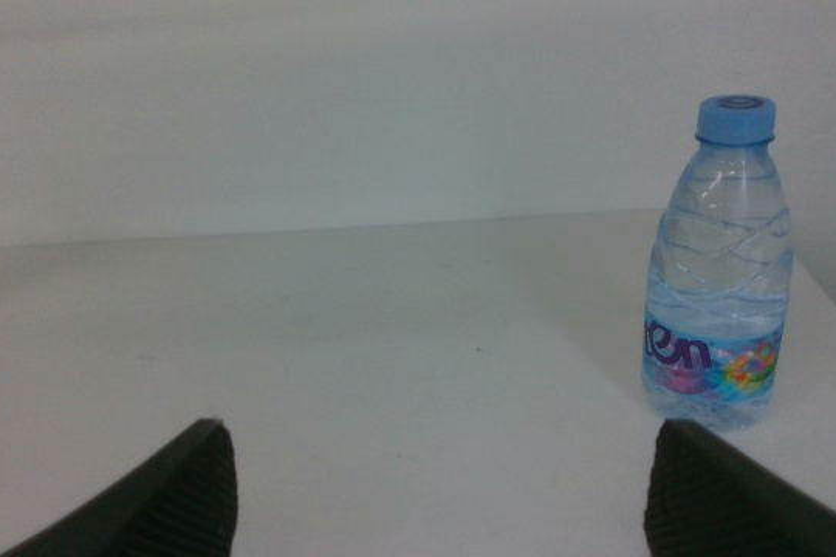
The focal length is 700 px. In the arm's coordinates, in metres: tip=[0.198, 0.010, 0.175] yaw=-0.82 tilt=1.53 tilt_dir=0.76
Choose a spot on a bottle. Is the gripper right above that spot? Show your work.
Bottle: pixel (722, 252)
Going straight down, the gripper lands: below the picture
Error right in the picture ≈ 0.128 m
Error up in the picture ≈ 0.200 m
Picture right, in the arm's axes = (cos(yaw), sin(yaw)) = (cos(-0.82), sin(-0.82)) = (0.682, -0.731)
Picture up, in the arm's axes = (-sin(yaw), cos(yaw)) = (0.731, 0.682)
Move = error right · picture right + error up · picture up = 0.128 · (0.682, -0.731) + 0.200 · (0.731, 0.682) = (0.233, 0.043) m
New position = tip + move = (0.198, 0.010) + (0.233, 0.043) = (0.431, 0.053) m
Distance to move = √(0.233² + 0.043²) = 0.237 m
Lined up (within 0.02 m)? 0.237 ≥ 0.02, so no
